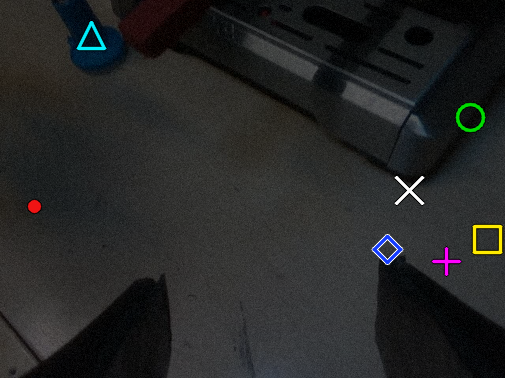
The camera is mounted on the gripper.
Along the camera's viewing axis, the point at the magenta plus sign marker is 314 millimeters out.
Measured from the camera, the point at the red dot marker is 383 millimeters away.
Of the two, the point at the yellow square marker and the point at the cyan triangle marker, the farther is the point at the cyan triangle marker.
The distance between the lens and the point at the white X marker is 341 millimeters.
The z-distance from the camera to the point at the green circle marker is 362 millimeters.
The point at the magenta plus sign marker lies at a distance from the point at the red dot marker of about 307 millimeters.
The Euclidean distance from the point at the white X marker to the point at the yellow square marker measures 59 millimeters.
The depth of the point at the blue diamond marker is 323 millimeters.
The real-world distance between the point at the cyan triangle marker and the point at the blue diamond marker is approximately 305 millimeters.
